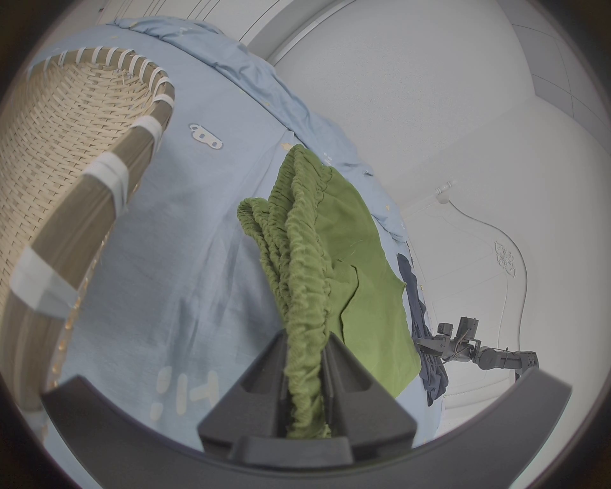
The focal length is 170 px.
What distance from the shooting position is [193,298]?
0.307 feet

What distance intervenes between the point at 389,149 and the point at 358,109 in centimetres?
47.9

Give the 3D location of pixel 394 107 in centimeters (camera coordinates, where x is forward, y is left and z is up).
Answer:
(102.8, -74.8, 114.9)

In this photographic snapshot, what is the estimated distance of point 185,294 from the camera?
3.57 inches

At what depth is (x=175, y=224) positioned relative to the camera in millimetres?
105

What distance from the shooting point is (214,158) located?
0.162 m

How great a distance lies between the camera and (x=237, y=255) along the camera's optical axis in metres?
0.136

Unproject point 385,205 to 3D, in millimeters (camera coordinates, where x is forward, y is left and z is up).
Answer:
(657, -346, 167)

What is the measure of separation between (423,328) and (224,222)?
2.334ft

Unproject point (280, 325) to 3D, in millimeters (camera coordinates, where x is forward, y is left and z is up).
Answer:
(136, 22, -72)

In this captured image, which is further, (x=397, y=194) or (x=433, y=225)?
(x=397, y=194)

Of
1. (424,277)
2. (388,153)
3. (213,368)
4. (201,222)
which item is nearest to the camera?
(213,368)

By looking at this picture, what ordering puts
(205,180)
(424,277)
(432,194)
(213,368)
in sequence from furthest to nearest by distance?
1. (432,194)
2. (424,277)
3. (205,180)
4. (213,368)

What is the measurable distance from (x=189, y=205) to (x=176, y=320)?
9.1 centimetres

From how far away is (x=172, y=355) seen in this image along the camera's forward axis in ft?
0.224

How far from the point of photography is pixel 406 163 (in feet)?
4.633

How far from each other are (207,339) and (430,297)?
1.115 meters

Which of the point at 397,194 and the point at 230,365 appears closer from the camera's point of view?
the point at 230,365

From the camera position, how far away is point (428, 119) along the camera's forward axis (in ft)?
3.405

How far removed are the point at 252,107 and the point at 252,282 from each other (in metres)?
0.388

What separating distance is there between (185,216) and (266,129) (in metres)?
0.278

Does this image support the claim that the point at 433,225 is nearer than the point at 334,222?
No

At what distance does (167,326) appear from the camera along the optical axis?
0.074 meters
